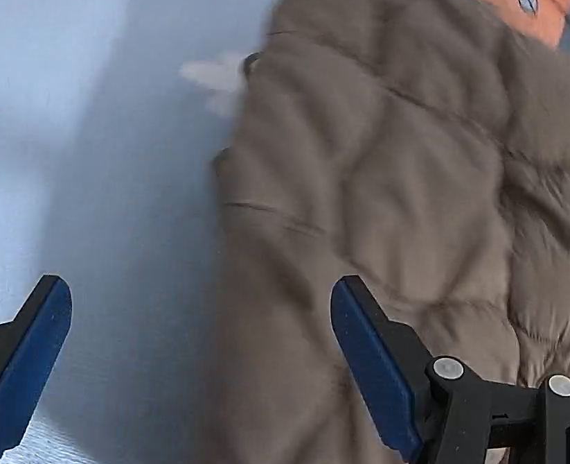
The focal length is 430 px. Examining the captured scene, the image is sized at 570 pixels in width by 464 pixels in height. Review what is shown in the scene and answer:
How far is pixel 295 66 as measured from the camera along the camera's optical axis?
19.2 cm

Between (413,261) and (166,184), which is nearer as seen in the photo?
(413,261)

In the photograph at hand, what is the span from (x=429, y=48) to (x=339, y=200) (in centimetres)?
10.2

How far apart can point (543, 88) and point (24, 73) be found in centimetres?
33.8

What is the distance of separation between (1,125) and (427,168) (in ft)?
0.80

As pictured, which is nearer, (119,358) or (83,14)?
(119,358)

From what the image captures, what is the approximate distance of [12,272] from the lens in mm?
190

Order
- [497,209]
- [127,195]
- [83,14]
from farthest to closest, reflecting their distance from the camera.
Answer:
[83,14], [127,195], [497,209]

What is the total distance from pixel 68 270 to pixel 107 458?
0.10m

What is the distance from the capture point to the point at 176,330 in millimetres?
214

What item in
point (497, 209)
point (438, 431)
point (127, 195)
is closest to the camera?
point (438, 431)

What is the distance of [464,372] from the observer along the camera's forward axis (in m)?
0.08

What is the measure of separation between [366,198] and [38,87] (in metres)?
0.22

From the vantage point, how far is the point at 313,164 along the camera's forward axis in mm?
178

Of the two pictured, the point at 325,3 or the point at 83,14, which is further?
the point at 83,14

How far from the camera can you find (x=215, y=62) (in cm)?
29.8

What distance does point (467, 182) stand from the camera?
19.6 centimetres

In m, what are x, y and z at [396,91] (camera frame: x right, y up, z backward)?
(0.058, 0.067, -0.200)

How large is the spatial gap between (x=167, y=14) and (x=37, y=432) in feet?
1.01

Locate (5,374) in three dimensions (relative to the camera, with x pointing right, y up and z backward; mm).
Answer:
(-51, -30, -66)

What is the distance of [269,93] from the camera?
18.7 centimetres

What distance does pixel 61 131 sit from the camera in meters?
0.23

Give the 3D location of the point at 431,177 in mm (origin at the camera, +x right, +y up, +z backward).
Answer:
(68, 23, -188)
